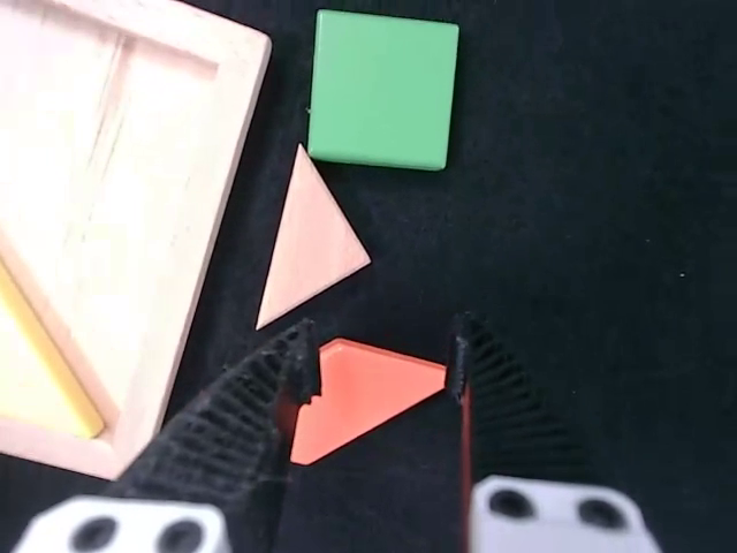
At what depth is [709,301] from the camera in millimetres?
156

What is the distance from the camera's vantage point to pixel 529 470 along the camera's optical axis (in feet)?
0.276

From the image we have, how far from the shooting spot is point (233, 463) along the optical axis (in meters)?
0.086

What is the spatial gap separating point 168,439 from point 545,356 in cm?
10.7

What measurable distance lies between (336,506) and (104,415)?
0.228ft

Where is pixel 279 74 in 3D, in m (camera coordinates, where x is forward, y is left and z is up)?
(0.137, 0.022, 0.050)

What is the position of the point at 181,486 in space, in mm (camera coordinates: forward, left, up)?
(81, 28, -34)

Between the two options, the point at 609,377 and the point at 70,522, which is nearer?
the point at 70,522

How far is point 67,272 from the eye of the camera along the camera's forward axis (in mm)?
137

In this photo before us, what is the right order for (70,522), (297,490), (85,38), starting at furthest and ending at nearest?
(297,490) > (85,38) > (70,522)

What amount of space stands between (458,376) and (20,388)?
0.371ft

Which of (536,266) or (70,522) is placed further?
(536,266)

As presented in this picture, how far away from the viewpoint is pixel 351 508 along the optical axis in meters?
0.153

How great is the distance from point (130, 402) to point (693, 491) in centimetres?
17.0

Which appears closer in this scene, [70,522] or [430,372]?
[70,522]

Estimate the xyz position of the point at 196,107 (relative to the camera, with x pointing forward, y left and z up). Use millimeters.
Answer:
(134, 42, 41)

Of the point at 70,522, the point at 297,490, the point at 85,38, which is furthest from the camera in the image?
the point at 297,490

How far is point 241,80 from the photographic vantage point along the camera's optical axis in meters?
0.130

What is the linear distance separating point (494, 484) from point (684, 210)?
114mm

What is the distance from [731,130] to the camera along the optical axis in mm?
151

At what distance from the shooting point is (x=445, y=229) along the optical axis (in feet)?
0.479

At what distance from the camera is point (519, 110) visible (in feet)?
0.473
